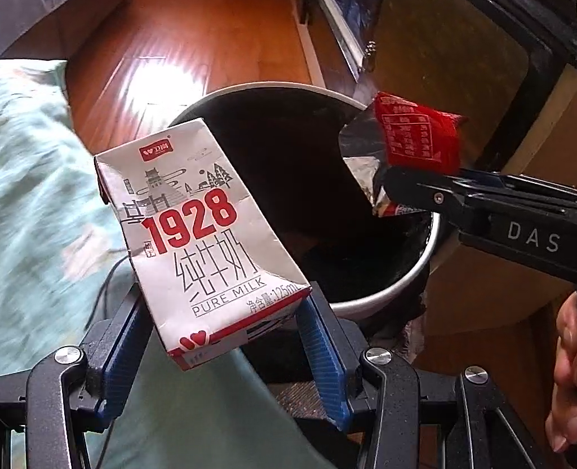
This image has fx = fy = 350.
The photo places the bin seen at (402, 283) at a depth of 18.9 cm.
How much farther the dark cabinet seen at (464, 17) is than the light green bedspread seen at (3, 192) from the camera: 13.1 cm.
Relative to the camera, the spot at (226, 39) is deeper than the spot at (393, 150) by 105.9 cm.
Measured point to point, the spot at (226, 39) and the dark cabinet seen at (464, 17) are 118.2 cm apart.
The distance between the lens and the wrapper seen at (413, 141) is 16.1 cm.
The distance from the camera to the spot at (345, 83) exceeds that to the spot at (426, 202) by 57.0 cm.
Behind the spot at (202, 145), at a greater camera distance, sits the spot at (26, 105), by 6.3 cm.
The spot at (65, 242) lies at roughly 14.2 cm from the camera.
